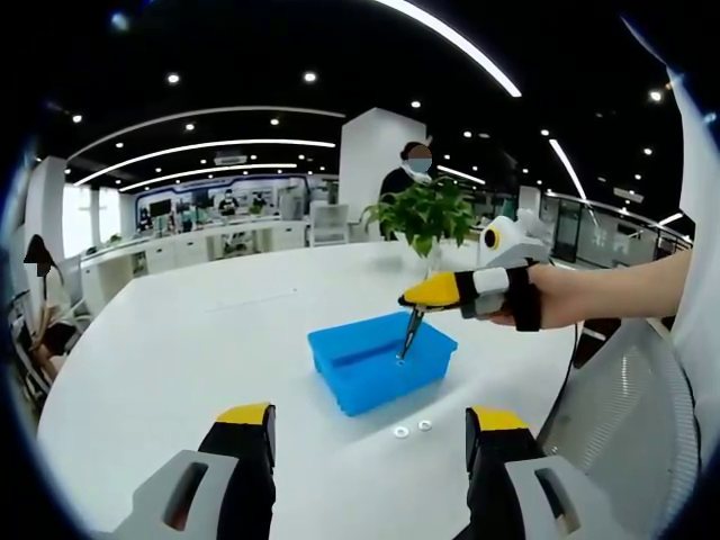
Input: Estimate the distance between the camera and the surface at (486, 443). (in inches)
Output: 3 inches
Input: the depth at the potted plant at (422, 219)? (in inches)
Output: 28 inches
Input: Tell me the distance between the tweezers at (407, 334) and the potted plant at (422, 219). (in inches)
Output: 23 inches
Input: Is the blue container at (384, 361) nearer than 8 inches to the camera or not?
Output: No
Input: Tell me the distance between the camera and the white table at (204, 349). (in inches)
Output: 13 inches
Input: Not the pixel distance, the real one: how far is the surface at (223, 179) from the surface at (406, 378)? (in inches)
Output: 223 inches
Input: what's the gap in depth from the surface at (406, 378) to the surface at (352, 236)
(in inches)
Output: 120 inches
